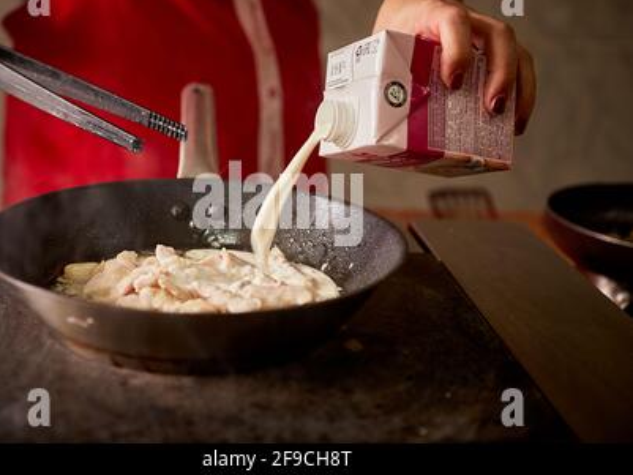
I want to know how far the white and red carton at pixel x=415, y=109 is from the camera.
Around 29.9 inches
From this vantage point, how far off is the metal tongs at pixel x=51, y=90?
Around 32.7 inches
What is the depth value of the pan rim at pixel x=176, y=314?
Around 25.7 inches
